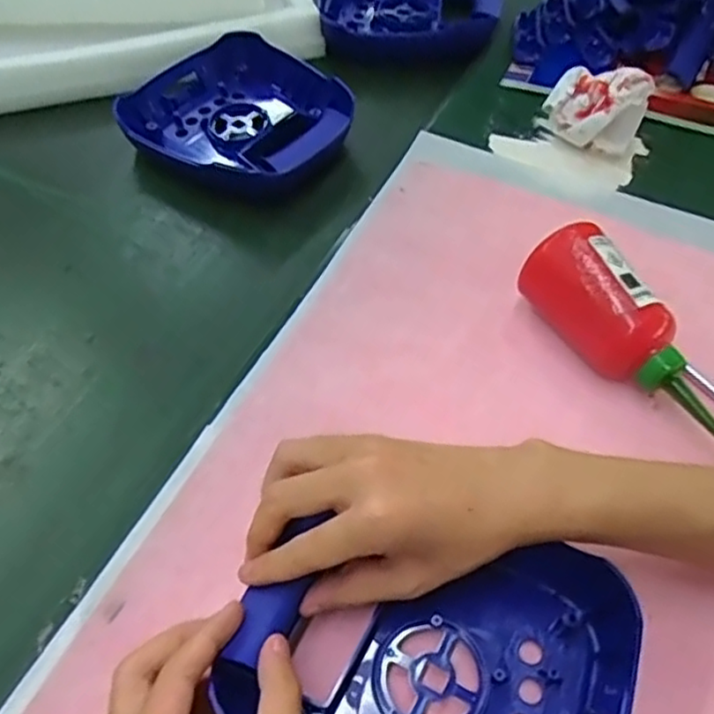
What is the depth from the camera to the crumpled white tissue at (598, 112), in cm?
55.7
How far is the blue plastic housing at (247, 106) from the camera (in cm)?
59.0
